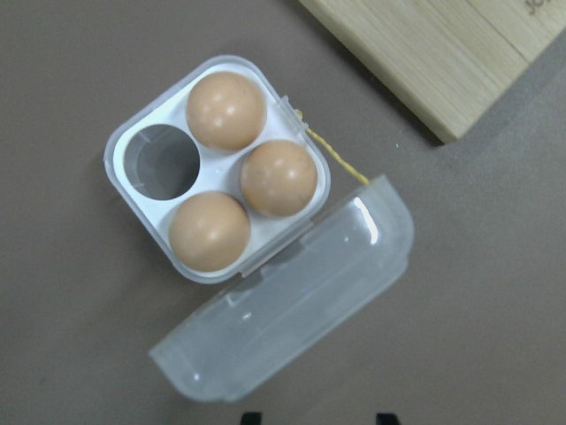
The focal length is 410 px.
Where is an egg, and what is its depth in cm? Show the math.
Pixel: (226, 114)
Opposite edges: (187, 111), (265, 111)
Size in pixels = 265 - 187 = 78 px
True size: about 4.1 cm
Depth = focal length * true size / size in pixels = 410 * 4.1 / 78 = 21.6 cm
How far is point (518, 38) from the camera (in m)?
0.243
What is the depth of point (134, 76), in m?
0.257
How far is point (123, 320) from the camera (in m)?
0.259
